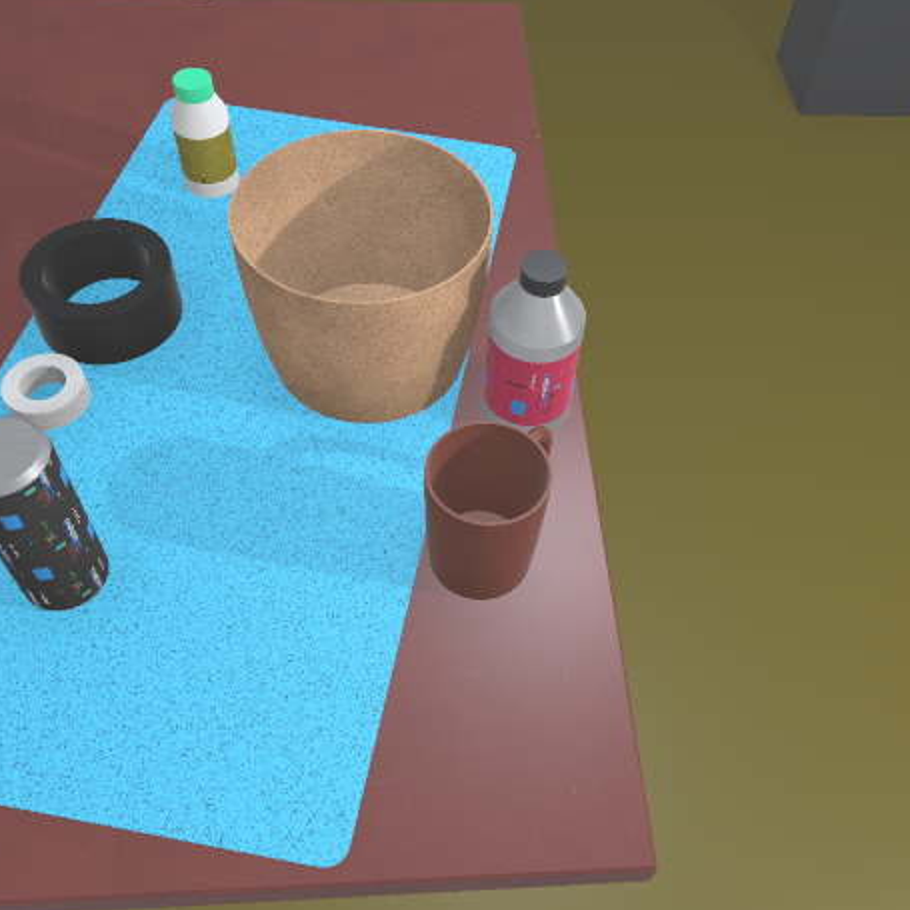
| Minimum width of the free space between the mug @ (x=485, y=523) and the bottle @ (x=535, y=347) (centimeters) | 4 |
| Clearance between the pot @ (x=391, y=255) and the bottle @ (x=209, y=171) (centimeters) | 14 |
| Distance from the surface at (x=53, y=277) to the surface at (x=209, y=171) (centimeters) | 16 |
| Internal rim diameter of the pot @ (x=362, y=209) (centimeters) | 17 |
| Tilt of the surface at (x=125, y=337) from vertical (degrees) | 0 |
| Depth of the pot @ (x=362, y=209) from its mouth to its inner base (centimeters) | 13 |
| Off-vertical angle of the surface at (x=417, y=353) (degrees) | 4 |
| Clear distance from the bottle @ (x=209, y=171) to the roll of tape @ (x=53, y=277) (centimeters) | 9 |
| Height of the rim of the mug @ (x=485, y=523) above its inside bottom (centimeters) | 9 |
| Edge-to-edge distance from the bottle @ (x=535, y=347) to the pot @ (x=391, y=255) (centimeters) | 1 |
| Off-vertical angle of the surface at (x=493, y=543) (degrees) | 1 |
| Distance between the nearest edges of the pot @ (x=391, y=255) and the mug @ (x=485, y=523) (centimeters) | 7 |
